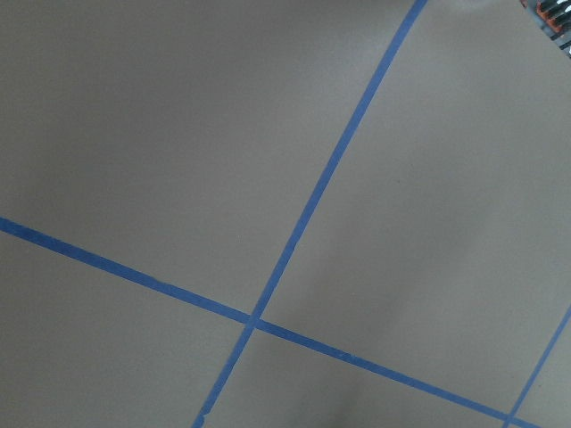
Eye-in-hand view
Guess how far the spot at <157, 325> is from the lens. 36.5 centimetres from the camera.
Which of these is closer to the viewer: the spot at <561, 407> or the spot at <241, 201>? The spot at <241, 201> is closer.
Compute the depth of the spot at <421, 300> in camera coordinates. That's 45.3 centimetres.
